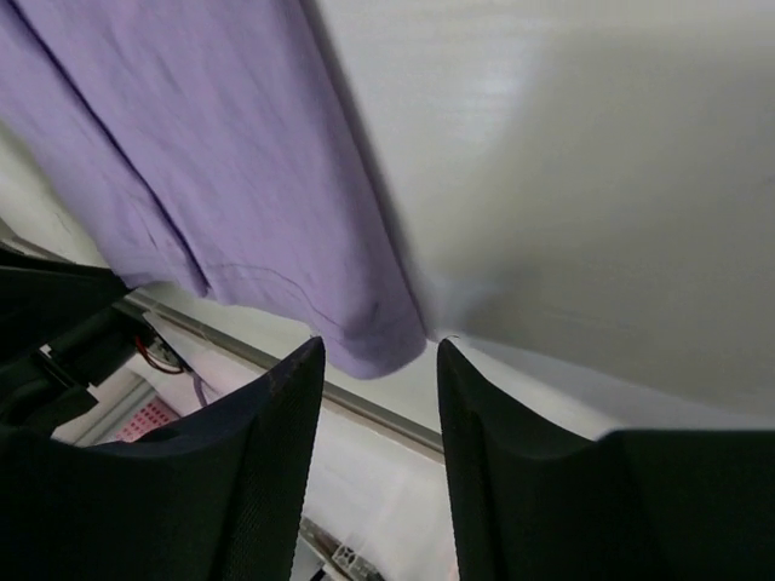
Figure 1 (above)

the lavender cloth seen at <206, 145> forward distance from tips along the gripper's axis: 2.2 in
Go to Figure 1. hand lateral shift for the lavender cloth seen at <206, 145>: left by 2.3 in
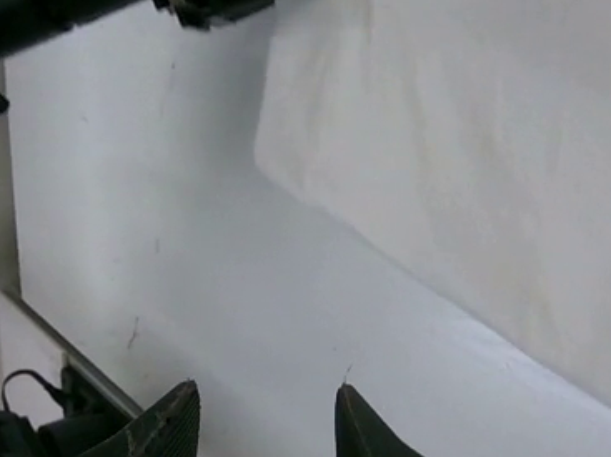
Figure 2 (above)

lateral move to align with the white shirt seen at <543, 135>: right by 4.3 in
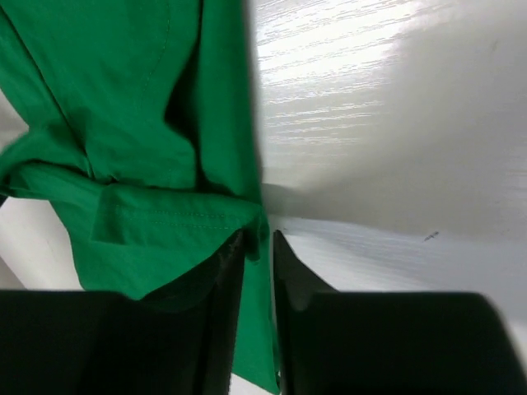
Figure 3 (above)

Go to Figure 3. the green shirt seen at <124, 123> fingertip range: 3.8 in
